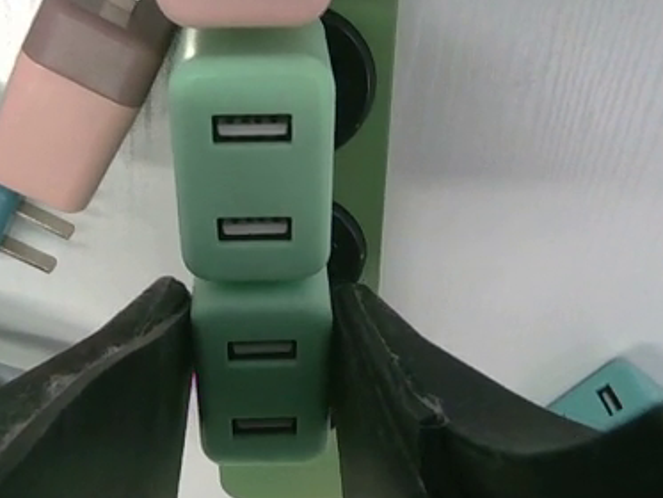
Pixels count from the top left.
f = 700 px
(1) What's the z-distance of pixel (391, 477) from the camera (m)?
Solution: Roughly 0.083 metres.
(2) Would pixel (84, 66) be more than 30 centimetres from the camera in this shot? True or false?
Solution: False.
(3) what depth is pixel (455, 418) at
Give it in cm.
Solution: Roughly 7.7 centimetres.
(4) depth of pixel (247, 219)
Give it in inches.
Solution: Roughly 4.6 inches.
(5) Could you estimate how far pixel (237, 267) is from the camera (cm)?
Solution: Roughly 11.9 centimetres.
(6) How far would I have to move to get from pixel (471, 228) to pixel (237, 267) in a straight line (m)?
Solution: Roughly 0.107 metres.
